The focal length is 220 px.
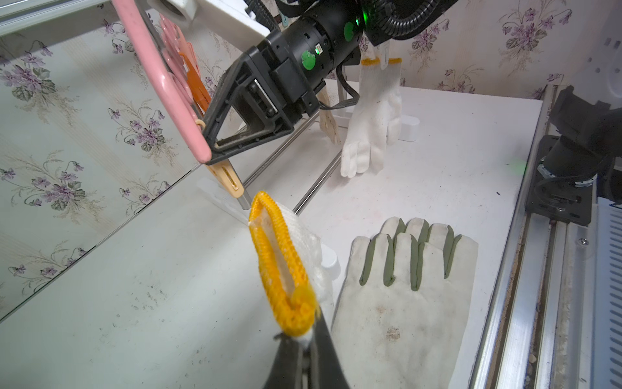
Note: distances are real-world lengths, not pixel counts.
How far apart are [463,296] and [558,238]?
0.175 m

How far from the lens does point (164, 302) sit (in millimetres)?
390

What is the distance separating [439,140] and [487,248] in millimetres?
259

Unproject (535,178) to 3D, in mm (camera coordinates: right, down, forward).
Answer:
(399, -21, 381)

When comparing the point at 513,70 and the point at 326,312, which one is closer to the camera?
the point at 326,312

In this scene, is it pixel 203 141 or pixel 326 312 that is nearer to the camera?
pixel 203 141

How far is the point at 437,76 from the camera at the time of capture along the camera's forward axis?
69.2 cm

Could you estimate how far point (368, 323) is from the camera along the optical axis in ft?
0.966

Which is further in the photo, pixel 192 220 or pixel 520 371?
pixel 192 220

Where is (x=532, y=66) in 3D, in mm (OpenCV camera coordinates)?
(569, -295, 550)

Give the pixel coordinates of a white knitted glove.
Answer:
[305, 248]

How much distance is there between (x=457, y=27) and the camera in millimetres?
594

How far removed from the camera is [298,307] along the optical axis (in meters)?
0.070

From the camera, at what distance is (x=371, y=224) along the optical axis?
404 mm

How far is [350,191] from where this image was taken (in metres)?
0.464

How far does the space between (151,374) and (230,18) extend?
44.2cm

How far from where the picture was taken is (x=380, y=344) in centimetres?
27.7

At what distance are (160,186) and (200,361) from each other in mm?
479
